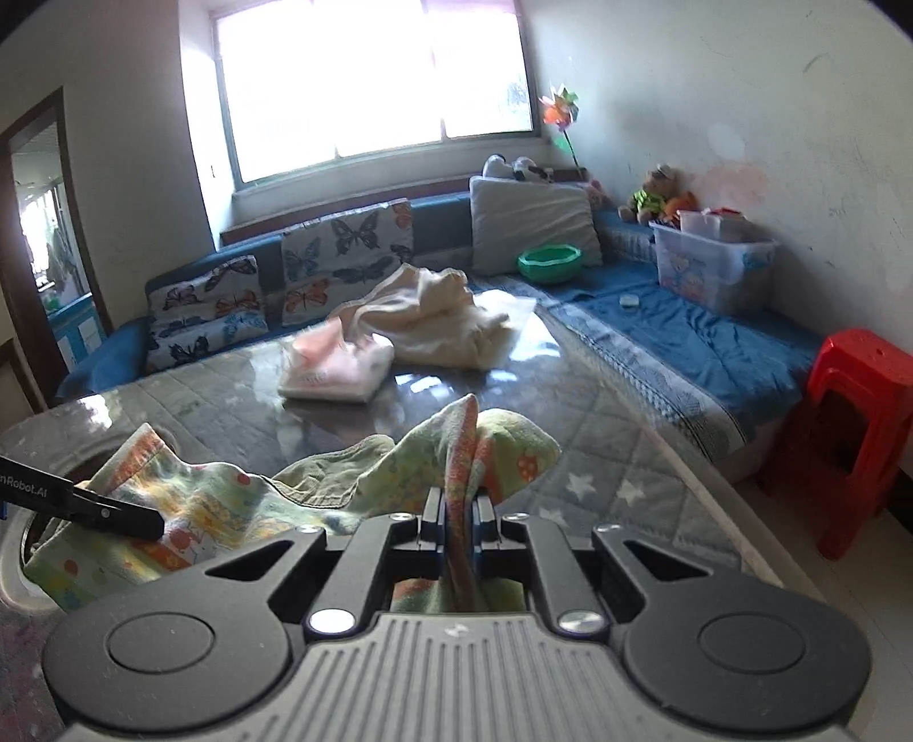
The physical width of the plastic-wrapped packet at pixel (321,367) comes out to 8cm.
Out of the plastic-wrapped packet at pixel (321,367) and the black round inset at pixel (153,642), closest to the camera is the black round inset.
